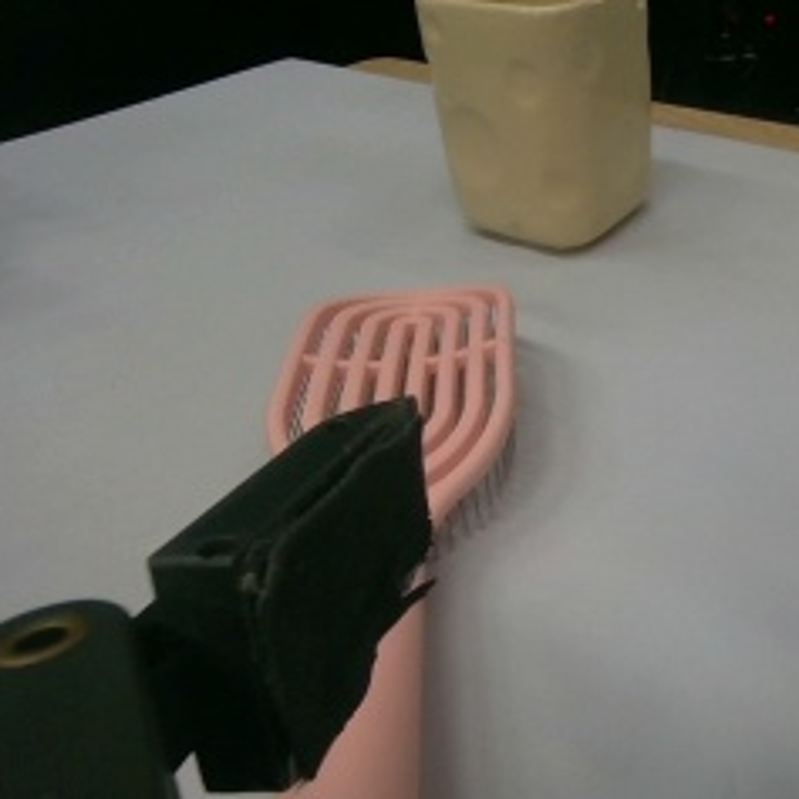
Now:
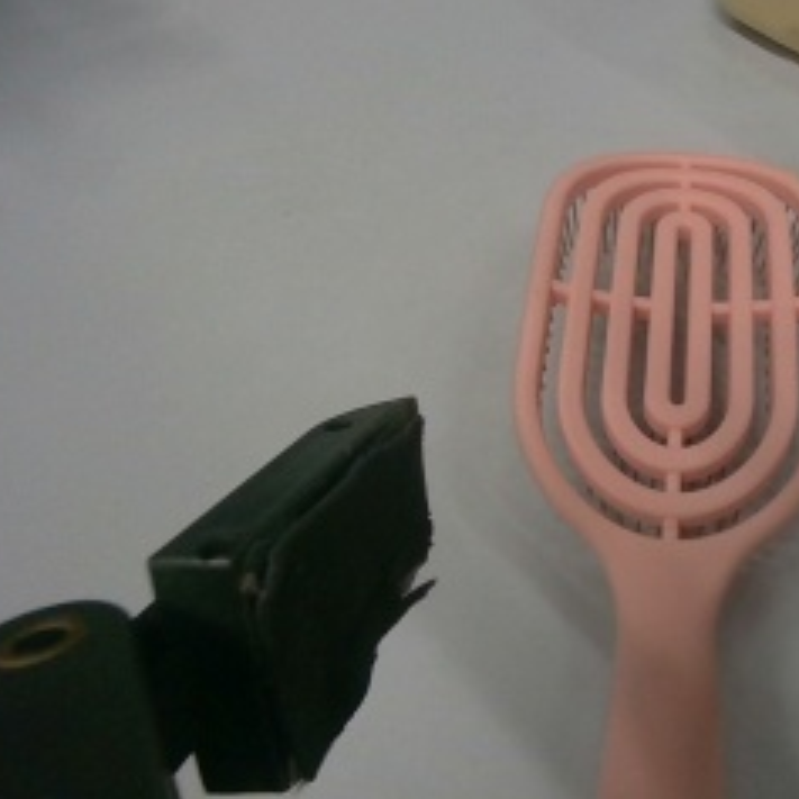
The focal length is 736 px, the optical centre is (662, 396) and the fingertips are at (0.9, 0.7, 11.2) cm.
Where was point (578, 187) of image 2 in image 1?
[330, 310]
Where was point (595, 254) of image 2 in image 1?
[340, 342]
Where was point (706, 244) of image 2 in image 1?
[426, 329]
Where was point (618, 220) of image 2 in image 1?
[361, 325]
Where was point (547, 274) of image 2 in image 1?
[301, 351]
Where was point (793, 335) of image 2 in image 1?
[481, 365]
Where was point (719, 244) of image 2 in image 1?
[437, 328]
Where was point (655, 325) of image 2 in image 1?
[382, 376]
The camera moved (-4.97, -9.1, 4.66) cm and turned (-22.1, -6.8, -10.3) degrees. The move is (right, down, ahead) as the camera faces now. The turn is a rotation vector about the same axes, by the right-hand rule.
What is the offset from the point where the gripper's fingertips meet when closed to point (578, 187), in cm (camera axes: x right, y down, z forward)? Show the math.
Match in image 1: (330, 310)
Lens distortion: small
With the camera's turn undone = (330, 310) rotated by (22.1, 6.8, 10.3) degrees = (441, -54)
Parallax in y = -54 − 187 = -241 px
Pixels from centre = -54 − 396 = -450 px
Depth = (focal length × move down − pixels from centre × move ahead) / parallax = (736 × (-9.1) − (-450) × 4.66) / (-241) = (-6697.6 − (-2097)) / (-241) = -4600.6 / (-241) = 19.1 cm
Right of the camera = (x − centre x) × depth / focal length = (578 − 662) × 19.1 / 736 = -2.2 cm
Down from the camera = (y − centre y) × depth / focal length = (187 − 396) × 19.1 / 736 = -5.4 cm
Offset = (right, down, depth) − fingertips = (-2.2, -5.4, 19.1) − (0.9, 0.7, 11.2) = (-3.1, -6.1, 7.9) cm
Would closing now pinch that exact spot? no
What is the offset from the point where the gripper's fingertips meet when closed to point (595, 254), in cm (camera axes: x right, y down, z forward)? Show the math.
Match in image 1: (340, 342)
Lens distortion: small
With the camera's turn undone = (340, 342) rotated by (22.1, 6.8, 10.3) degrees = (450, -13)
Parallax in y = -13 − 254 = -267 px
Pixels from centre = -13 − 396 = -409 px
Depth = (focal length × move down − pixels from centre × move ahead) / parallax = (736 × (-9.1) − (-409) × 4.66) / (-267) = (-6697.6 − (-1905.94)) / (-267) = -4791.66 / (-267) = 17.9 cm
Right of the camera = (x − centre x) × depth / focal length = (595 − 662) × 17.9 / 736 = -1.6 cm
Down from the camera = (y − centre y) × depth / focal length = (254 − 396) × 17.9 / 736 = -3.5 cm
Offset = (right, down, depth) − fingertips = (-1.6, -3.5, 17.9) − (0.9, 0.7, 11.2) = (-2.5, -4.2, 6.7) cm
Would closing now pinch that exact spot? no
